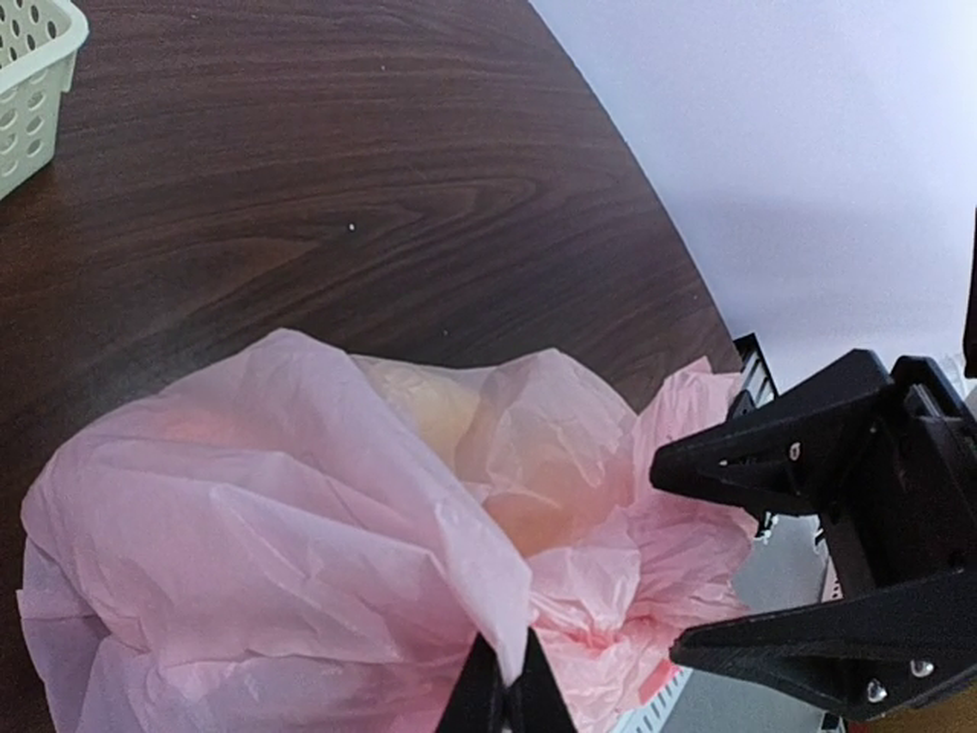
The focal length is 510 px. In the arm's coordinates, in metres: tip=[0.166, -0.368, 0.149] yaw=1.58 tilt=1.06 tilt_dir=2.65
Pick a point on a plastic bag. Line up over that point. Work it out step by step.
Plastic bag: at (277, 545)
Spot straight below the gripper: (457, 643)
Offset right in the picture ≈ -0.036 m
Offset up in the picture ≈ 0.019 m
Picture right, in the arm's axes = (cos(yaw), sin(yaw)) = (cos(1.58), sin(1.58)) = (-0.009, 1.000)
Picture up, in the arm's axes = (-sin(yaw), cos(yaw)) = (-1.000, -0.009)
Move = offset right × picture right + offset up × picture up = -0.036 × (-0.009, 1.000) + 0.019 × (-1.000, -0.009) = (-0.019, -0.036) m
Target = tip + move = (0.166, -0.368) + (-0.019, -0.036) = (0.147, -0.404) m
Length of the move = √((-0.019)² + (-0.036)²) = 0.041 m
Already lined up (within 0.02 m)? 0.041 ≥ 0.02, so no
